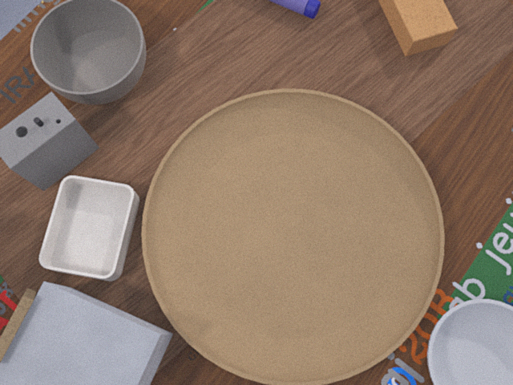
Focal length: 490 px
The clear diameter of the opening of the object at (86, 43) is 98 millimeters.
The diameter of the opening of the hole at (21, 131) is 10 millimeters.
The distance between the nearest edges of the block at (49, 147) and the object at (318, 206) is 67 millimeters.
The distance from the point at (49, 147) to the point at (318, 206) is 237 millimeters.
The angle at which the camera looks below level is 74 deg.
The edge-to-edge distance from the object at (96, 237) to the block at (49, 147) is 14 millimeters.
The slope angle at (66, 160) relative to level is 90 deg.
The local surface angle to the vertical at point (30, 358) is 90 deg.
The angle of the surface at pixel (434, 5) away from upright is 90 deg.
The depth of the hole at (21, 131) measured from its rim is 10 millimeters.
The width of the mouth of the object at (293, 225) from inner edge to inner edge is 254 millimeters.
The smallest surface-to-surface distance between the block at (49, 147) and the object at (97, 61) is 12 millimeters.
